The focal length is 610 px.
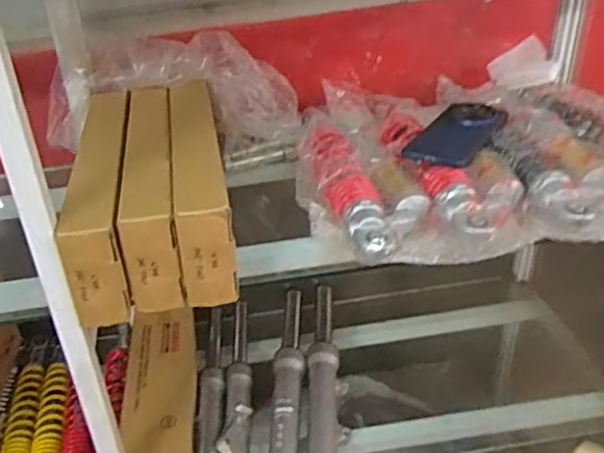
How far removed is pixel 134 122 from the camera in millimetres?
752

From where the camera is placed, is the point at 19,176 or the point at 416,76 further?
the point at 416,76

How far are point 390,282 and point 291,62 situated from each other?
1.533ft

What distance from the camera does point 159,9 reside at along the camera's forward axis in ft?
2.85

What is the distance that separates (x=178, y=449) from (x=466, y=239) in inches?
18.77

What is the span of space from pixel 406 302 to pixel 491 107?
1.508 ft

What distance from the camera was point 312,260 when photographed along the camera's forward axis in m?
0.72

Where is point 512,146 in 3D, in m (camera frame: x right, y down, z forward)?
(0.256, -0.099, 0.784)

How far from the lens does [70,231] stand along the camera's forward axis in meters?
0.55

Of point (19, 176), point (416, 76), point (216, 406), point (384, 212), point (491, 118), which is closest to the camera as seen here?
point (19, 176)

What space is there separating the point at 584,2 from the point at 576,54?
79 mm

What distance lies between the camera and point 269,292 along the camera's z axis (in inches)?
44.65

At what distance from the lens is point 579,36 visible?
0.98 metres

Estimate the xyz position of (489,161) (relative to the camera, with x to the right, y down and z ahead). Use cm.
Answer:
(21.8, -7.6, 74.3)

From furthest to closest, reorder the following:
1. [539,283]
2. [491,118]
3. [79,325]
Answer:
1. [539,283]
2. [491,118]
3. [79,325]

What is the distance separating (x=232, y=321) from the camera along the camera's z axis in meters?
1.12

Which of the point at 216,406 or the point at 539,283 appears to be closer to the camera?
the point at 216,406

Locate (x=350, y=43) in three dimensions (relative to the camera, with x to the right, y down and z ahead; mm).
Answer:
(95, -369, 1243)

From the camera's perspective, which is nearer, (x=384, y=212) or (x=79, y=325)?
(x=79, y=325)

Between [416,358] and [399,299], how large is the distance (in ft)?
0.54

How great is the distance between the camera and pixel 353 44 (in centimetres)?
124.1

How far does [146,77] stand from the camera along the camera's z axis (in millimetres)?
821

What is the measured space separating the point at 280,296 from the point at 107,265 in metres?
0.59
